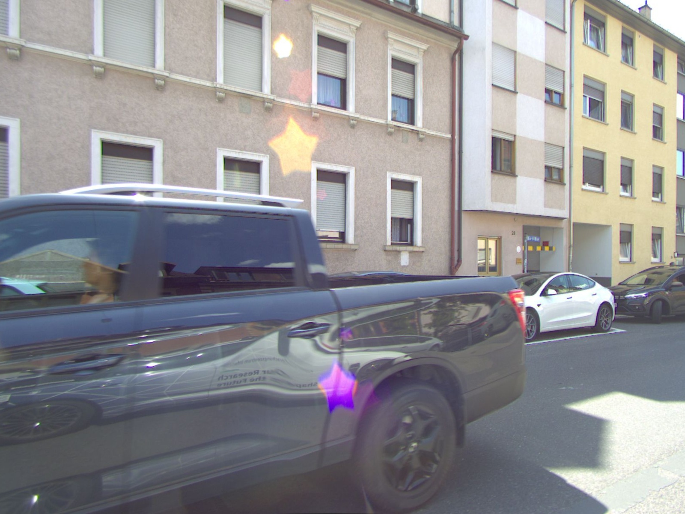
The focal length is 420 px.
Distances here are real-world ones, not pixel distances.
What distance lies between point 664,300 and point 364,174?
946cm

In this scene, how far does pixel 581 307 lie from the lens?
9.96 metres

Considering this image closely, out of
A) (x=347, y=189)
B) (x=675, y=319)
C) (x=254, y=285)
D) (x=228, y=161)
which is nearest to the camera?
(x=254, y=285)

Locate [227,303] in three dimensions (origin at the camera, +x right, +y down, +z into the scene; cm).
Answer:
(-62, 24, 223)

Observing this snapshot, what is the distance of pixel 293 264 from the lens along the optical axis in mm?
3831

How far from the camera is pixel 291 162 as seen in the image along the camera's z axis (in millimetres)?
10332

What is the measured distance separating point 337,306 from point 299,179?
8355 millimetres

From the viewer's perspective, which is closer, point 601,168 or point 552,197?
point 552,197

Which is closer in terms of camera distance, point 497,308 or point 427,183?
point 497,308

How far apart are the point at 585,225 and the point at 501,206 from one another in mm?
7694

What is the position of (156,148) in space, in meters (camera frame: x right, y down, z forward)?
(-3.88, -2.15, 8.68)

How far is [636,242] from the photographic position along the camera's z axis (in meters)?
19.6

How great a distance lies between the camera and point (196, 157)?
9101 mm

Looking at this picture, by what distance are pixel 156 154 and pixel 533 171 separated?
11921mm

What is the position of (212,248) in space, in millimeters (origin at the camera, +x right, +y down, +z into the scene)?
(-754, -46, 2415)

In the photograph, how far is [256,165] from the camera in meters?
9.92

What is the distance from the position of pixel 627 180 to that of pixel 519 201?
866 centimetres

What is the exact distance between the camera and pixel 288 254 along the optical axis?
3.88m

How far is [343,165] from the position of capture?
11092 mm

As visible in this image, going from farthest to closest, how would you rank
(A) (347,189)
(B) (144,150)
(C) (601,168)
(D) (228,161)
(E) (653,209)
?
(E) (653,209), (C) (601,168), (A) (347,189), (D) (228,161), (B) (144,150)

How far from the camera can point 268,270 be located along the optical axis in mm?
2241

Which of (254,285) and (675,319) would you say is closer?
(254,285)

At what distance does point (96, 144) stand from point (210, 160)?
7.20ft
